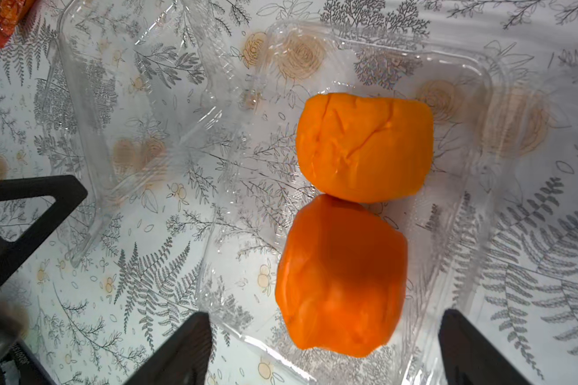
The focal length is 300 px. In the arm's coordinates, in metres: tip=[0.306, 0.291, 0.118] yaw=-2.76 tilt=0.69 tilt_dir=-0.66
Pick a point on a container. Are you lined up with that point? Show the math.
Container: at (313, 58)
Spot straight below the gripper: (359, 289)
Offset right in the picture ≈ -0.050 m
Offset up in the picture ≈ 0.135 m
Picture right, in the arm's axes = (cos(yaw), sin(yaw)) = (cos(-2.76), sin(-2.76)) = (-0.928, -0.372)
Picture up, in the arm's axes = (-sin(yaw), cos(yaw)) = (0.372, -0.928)
Move = offset right × picture right + offset up × picture up = -0.050 × (-0.928, -0.372) + 0.135 × (0.372, -0.928) = (0.097, -0.107) m
Goal = tip + move = (0.306, 0.291) + (0.097, -0.107) = (0.403, 0.184) m
Length of the move = √(0.097² + (-0.107)²) = 0.144 m
Lined up (within 0.02 m)? 0.144 ≥ 0.02, so no
